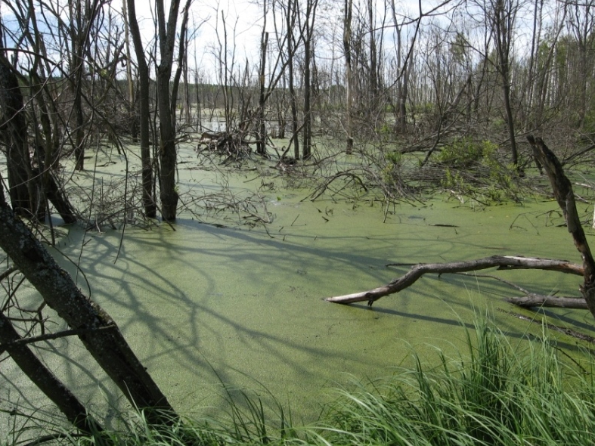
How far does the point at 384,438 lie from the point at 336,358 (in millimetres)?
743

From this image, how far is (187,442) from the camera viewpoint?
1.43 meters

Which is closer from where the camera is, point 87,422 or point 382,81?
point 87,422

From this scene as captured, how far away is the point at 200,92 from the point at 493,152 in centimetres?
2086

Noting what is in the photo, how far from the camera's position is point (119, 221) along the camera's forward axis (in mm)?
4110

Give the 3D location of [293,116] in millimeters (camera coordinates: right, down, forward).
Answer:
(-53, -1449, 7190)

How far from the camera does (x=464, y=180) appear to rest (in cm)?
563

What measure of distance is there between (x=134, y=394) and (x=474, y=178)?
15.3ft

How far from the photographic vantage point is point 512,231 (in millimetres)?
3974

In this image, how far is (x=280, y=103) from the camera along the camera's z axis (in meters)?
8.29

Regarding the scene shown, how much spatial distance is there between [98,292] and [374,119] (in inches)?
178

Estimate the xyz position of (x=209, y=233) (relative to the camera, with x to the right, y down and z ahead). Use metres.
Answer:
(-0.67, 0.08, 3.99)

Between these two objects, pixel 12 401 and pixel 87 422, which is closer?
pixel 87 422

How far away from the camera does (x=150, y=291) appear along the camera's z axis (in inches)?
112

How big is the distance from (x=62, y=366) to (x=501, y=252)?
2.67 m

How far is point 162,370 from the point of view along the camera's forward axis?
2044mm

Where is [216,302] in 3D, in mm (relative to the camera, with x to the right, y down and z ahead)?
(-418, 412, 2712)

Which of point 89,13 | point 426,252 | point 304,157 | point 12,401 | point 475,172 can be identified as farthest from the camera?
point 304,157

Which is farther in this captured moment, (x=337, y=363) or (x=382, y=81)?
(x=382, y=81)

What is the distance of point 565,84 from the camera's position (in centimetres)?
894

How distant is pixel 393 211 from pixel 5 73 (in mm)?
3177

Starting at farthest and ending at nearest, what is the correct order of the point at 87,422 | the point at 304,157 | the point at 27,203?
the point at 304,157 > the point at 27,203 > the point at 87,422

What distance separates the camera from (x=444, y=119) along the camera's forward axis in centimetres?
729
